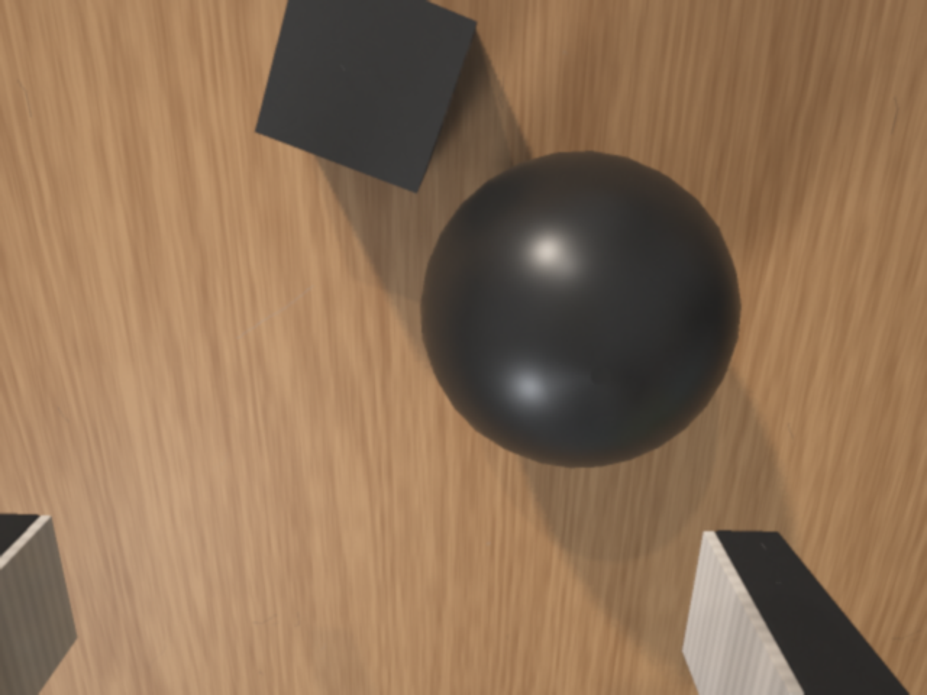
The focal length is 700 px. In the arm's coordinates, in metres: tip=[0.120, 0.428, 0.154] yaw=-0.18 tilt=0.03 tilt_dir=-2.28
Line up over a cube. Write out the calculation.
Cube: pixel (365, 83)
Spot straight below the gripper: (418, 376)
Gap right in the picture ≈ -0.007 m
Gap up in the picture ≈ 0.065 m
Picture right, in the arm's axes = (cos(yaw), sin(yaw)) = (cos(-0.18), sin(-0.18)) = (0.984, -0.179)
Picture up, in the arm's axes = (-sin(yaw), cos(yaw)) = (0.179, 0.984)
Move = gap right × picture right + gap up × picture up = -0.007 × (0.984, -0.179) + 0.065 × (0.179, 0.984) = (0.005, 0.065) m
New position = tip + move = (0.120, 0.428) + (0.005, 0.065) = (0.125, 0.493) m
Distance to move = √(0.005² + 0.065²) = 0.065 m
Lined up before moving (within 0.02 m)? 0.065 ≥ 0.02, so no
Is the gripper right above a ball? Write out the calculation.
Ball: pixel (580, 309)
Spot straight below the gripper: (418, 376)
Gap right in the picture ≈ 0.027 m
Gap up in the picture ≈ 0.036 m
Picture right, in the arm's axes = (cos(yaw), sin(yaw)) = (cos(-0.18), sin(-0.18)) = (0.984, -0.179)
Picture up, in the arm's axes = (-sin(yaw), cos(yaw)) = (0.179, 0.984)
Move = gap right × picture right + gap up × picture up = 0.027 × (0.984, -0.179) + 0.036 × (0.179, 0.984) = (0.033, 0.031) m
New position = tip + move = (0.120, 0.428) + (0.033, 0.031) = (0.153, 0.459) m
Distance to move = √(0.033² + 0.031²) = 0.045 m
Lined up (within 0.02 m)? 0.045 ≥ 0.02, so no
